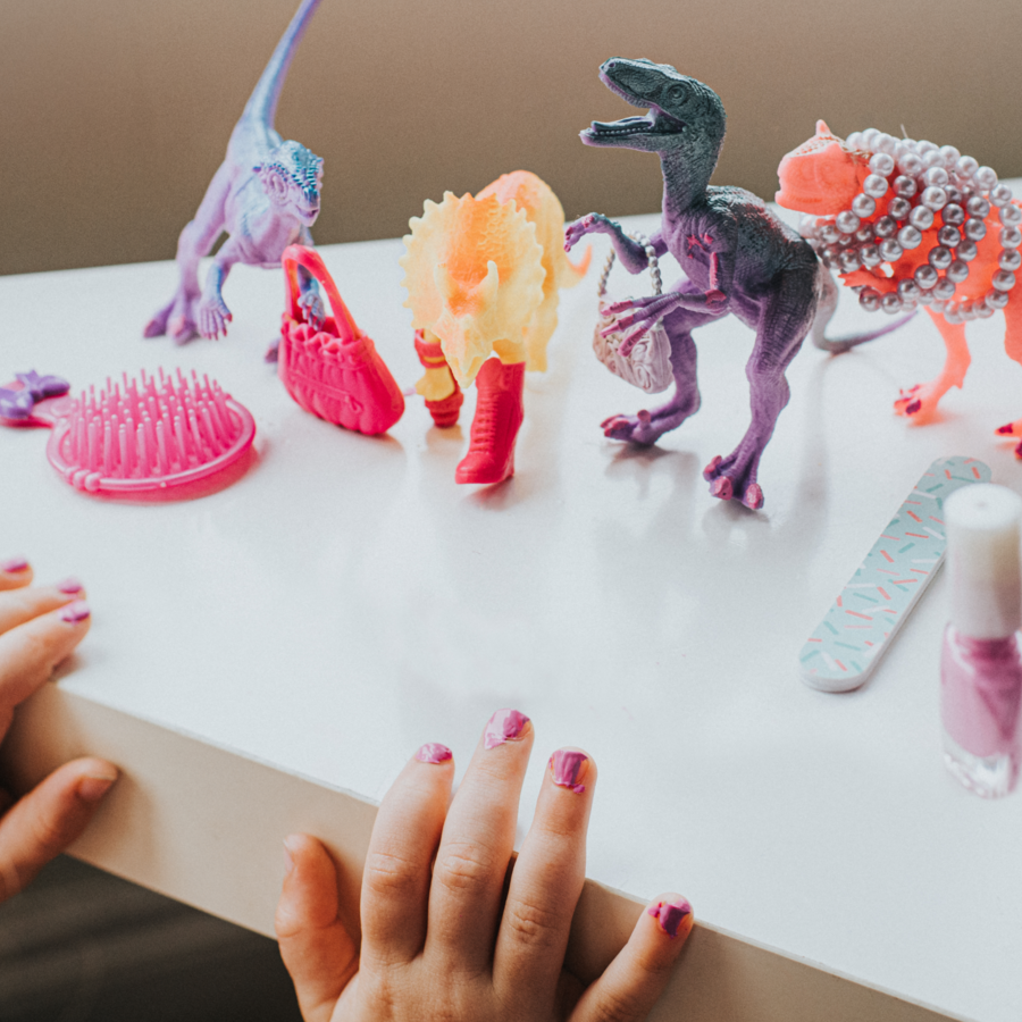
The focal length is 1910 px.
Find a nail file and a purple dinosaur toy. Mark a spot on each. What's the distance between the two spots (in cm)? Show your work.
Nail file: at (885, 581), depth: about 49.6 cm
Purple dinosaur toy: at (712, 266), depth: about 50.4 cm
Gap across the image: about 9.4 cm
Depth gap = 50.4 - 49.6 = 0.8 cm
Total distance = sqrt(gap across the image^2 + depth gap^2) = sqrt(9.4^2 + 0.8^2) = 9.4 cm
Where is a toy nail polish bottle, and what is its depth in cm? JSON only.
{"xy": [986, 642], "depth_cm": 39.0}
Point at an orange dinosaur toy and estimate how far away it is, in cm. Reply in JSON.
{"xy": [487, 307], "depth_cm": 52.0}
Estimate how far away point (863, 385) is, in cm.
58.7
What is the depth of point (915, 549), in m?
0.507
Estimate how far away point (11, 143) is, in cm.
75.3
